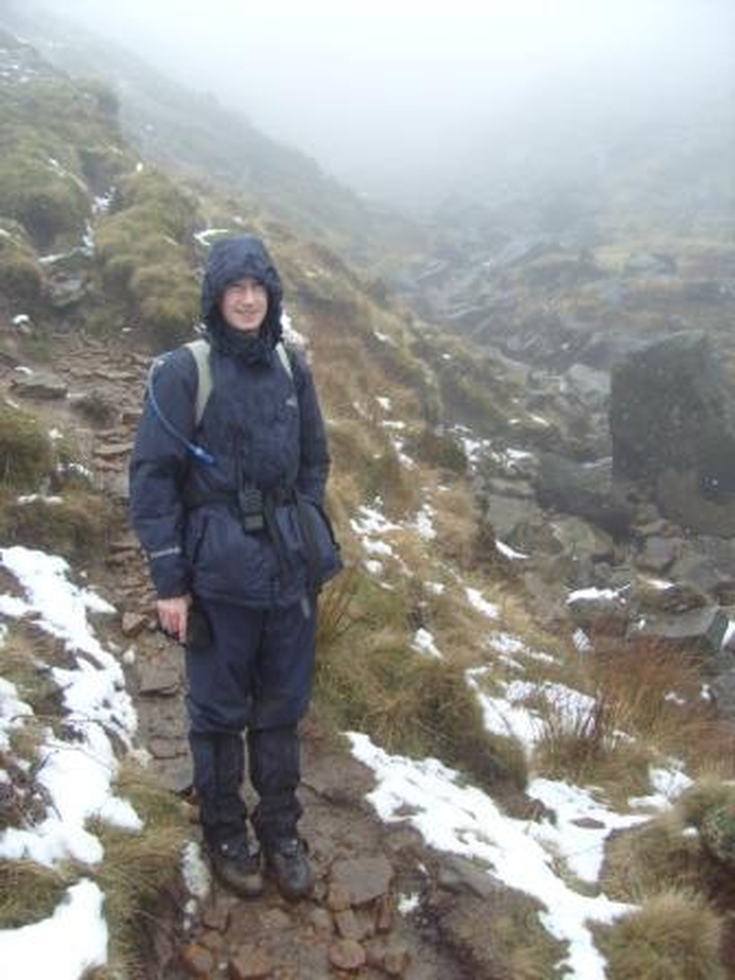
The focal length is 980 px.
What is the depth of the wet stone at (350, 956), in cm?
441.8
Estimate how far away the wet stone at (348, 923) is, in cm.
459.0
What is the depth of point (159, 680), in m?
6.113
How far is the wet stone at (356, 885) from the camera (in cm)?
489.1
